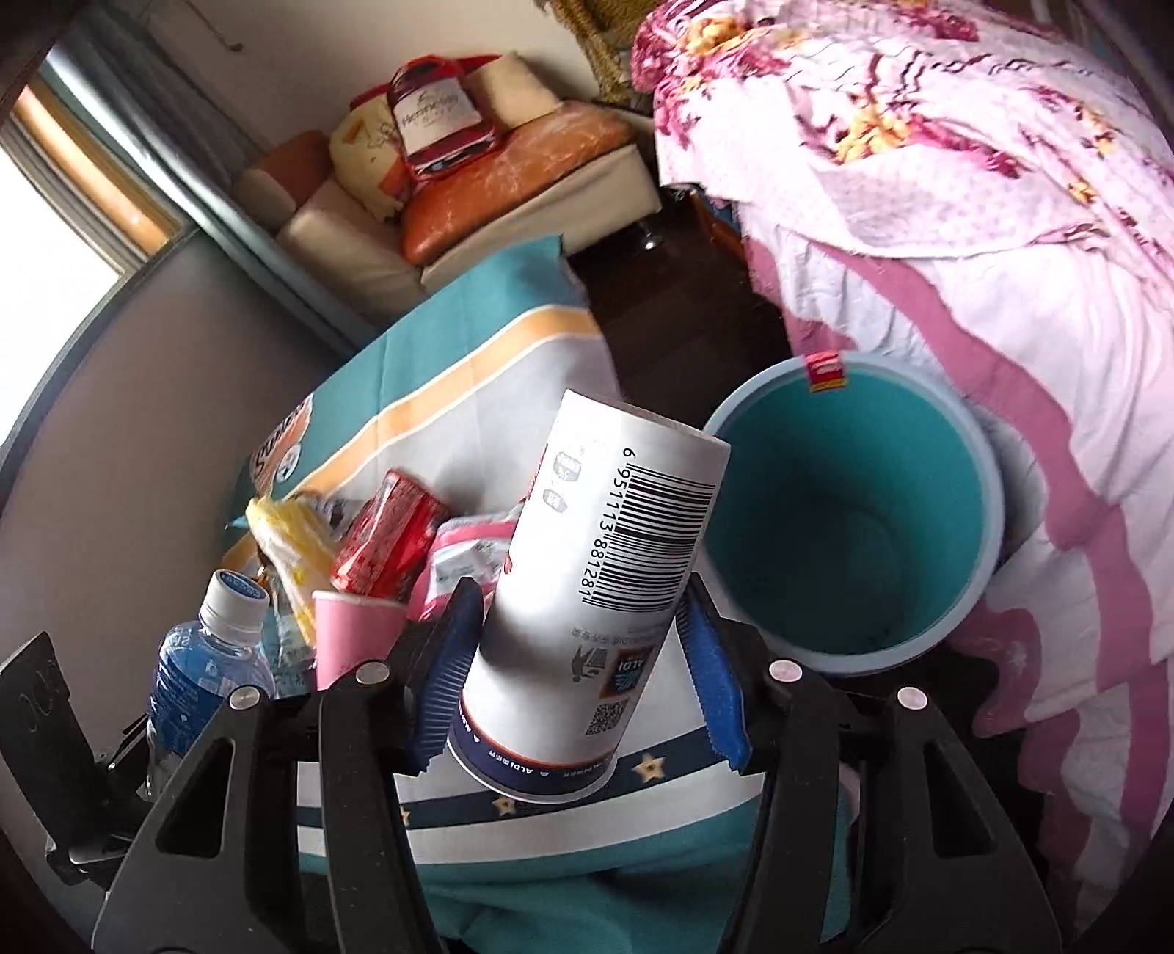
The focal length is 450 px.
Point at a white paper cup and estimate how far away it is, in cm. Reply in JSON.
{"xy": [594, 594], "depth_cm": 9.4}
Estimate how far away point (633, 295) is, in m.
1.176
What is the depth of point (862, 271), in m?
0.342
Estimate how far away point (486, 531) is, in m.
0.261
